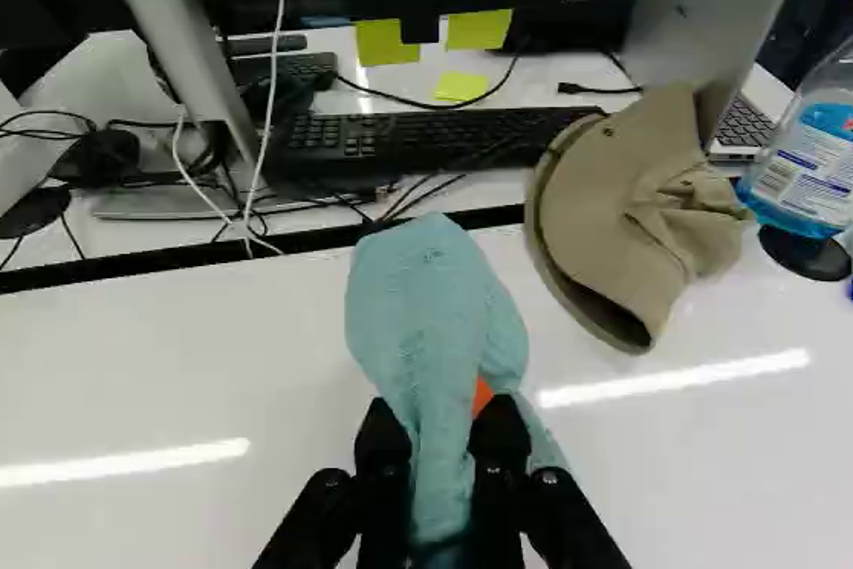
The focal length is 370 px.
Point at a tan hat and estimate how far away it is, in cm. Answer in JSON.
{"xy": [632, 217], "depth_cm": 35.1}
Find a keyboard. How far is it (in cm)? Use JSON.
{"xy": [387, 144], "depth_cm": 41.8}
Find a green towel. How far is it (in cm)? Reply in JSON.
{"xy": [431, 317], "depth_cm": 12.3}
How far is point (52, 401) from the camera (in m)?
0.27
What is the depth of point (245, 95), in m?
0.46
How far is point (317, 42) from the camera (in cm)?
67.6
